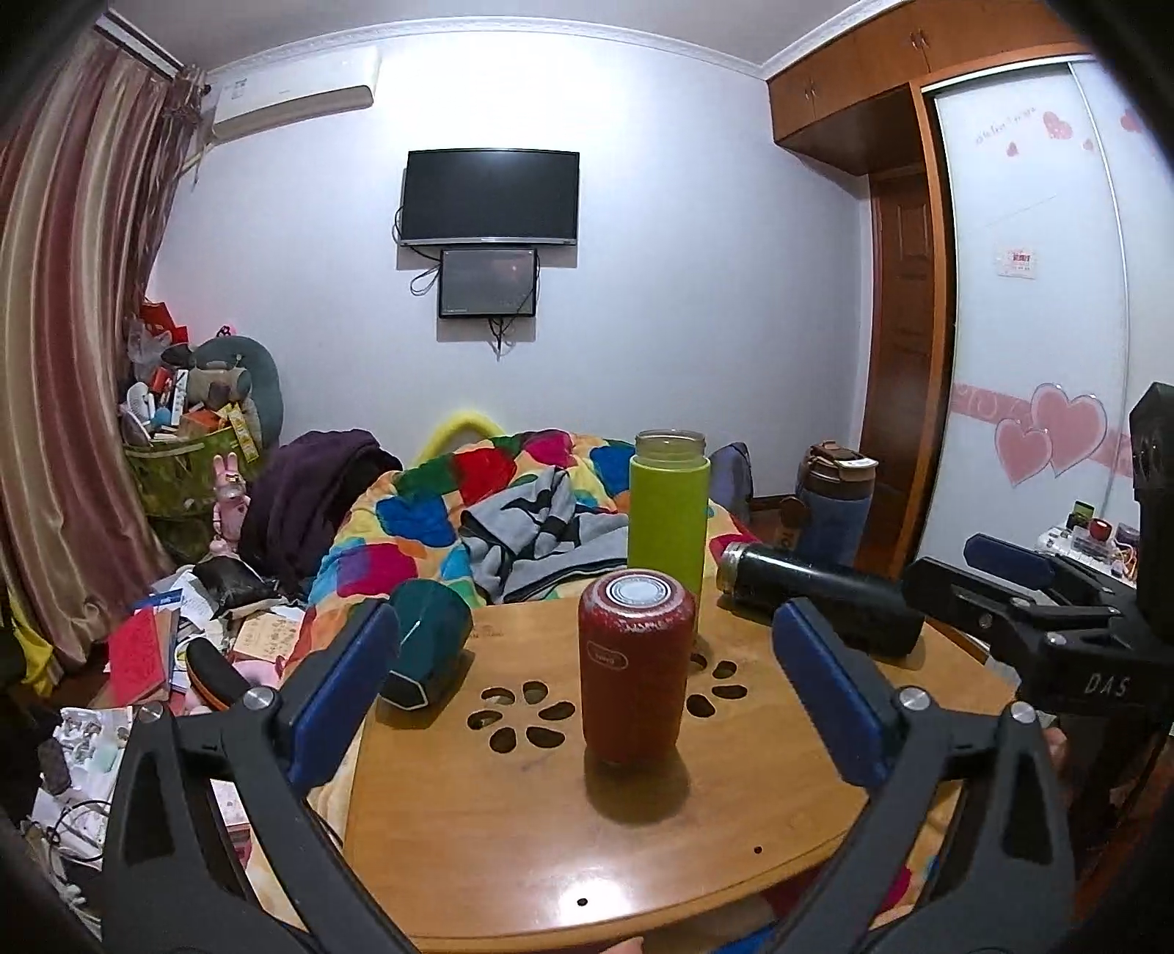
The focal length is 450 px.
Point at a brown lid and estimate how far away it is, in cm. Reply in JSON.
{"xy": [839, 482], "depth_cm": 37.2}
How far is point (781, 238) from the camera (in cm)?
198.4
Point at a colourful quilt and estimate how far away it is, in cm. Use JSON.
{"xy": [455, 506], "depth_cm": 89.4}
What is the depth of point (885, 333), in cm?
208.8
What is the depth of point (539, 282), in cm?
180.5
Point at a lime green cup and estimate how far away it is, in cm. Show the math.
Position in the image: (668, 514)
Opposite edges: (629, 517), (707, 519)
Apparent span = √((707 − 629)² + (519 − 517)²) = 78 px
True span ≈ 6.0 cm
Distance from the camera = focal length × true span ÷ apparent span = 450 × 6.0 ÷ 78 = 34.6 cm
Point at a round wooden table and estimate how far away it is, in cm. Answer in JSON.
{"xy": [660, 829], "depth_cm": 19.5}
